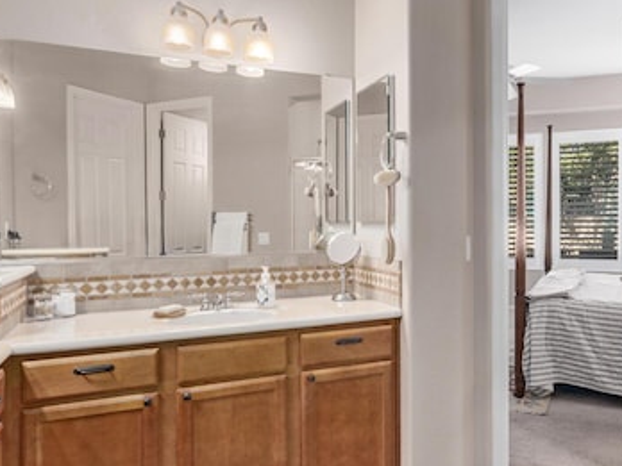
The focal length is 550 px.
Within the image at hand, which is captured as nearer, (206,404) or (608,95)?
(206,404)

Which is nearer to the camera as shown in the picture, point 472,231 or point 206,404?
point 206,404

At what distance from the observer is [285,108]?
2.80 meters

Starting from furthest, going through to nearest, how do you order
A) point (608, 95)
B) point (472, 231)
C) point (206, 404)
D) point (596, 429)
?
point (608, 95) > point (596, 429) > point (472, 231) > point (206, 404)

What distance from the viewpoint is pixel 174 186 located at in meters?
2.66

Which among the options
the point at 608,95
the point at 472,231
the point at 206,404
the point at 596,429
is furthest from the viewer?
the point at 608,95

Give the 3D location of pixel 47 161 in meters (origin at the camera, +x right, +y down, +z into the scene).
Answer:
(-1.07, -0.30, 2.50)

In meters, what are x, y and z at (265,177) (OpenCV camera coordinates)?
(-0.21, -0.28, 2.77)

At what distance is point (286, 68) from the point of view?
2805 millimetres

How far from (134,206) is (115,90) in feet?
1.70

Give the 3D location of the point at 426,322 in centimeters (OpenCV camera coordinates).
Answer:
(50, 38, 229)

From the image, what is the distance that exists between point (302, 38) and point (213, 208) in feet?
3.20

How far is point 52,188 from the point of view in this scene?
250 cm

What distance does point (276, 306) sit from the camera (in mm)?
2606

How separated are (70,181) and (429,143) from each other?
1.54m

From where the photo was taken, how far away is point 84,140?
2.54m

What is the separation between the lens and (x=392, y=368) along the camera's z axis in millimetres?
2358

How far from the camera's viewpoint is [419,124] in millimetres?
2267

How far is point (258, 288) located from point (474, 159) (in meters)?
1.18

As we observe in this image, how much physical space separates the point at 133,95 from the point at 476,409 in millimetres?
2147

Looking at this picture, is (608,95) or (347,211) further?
(608,95)

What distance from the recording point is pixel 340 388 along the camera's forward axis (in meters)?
2.29

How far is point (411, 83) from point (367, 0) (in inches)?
27.9
